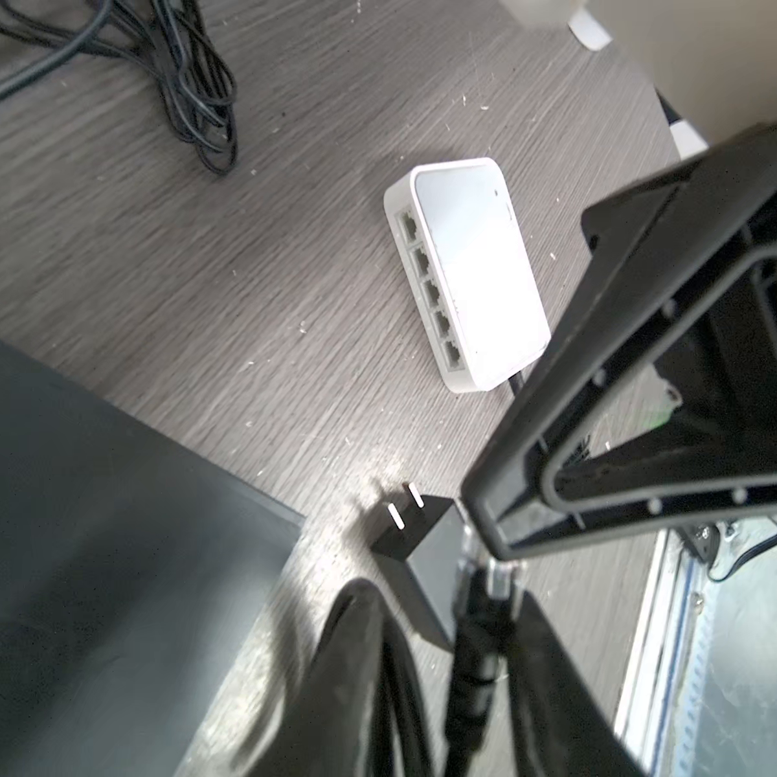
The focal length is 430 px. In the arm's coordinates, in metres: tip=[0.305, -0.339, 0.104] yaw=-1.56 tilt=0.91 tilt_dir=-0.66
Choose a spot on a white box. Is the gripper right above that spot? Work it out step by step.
White box: at (448, 203)
Spot straight below the gripper: (435, 623)
Offset right in the picture ~ 0.060 m
Offset up in the picture ~ 0.146 m
Picture right, in the arm's axes = (cos(yaw), sin(yaw)) = (cos(-1.56), sin(-1.56)) = (0.011, -1.000)
Picture up, in the arm's axes = (-sin(yaw), cos(yaw)) = (1.000, 0.011)
Move = offset right * picture right + offset up * picture up = 0.060 * (0.011, -1.000) + 0.146 * (1.000, 0.011) = (0.147, -0.058) m
New position = tip + move = (0.305, -0.339) + (0.147, -0.058) = (0.452, -0.397) m
Length of the move = sqrt(0.147**2 + (-0.058)**2) = 0.158 m
Lined up (within 0.02 m)? 0.158 >= 0.02, so no
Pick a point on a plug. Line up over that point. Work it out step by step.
Plug: at (418, 548)
Spot straight below the gripper: (435, 623)
Offset right in the picture ~ 0.045 m (as if seen from straight overhead; perspective puts the point's pixel left of the landing spot)
Offset up in the picture ~ 0.002 m
Picture right, in the arm's axes = (cos(yaw), sin(yaw)) = (cos(-1.56), sin(-1.56)) = (0.011, -1.000)
Picture up, in the arm's axes = (-sin(yaw), cos(yaw)) = (1.000, 0.011)
Move = offset right * picture right + offset up * picture up = 0.045 * (0.011, -1.000) + 0.002 * (1.000, 0.011) = (0.002, -0.045) m
New position = tip + move = (0.305, -0.339) + (0.002, -0.045) = (0.307, -0.384) m
Length of the move = sqrt(0.002**2 + (-0.045)**2) = 0.045 m
Lined up already (within 0.02 m)? 0.045 >= 0.02, so no
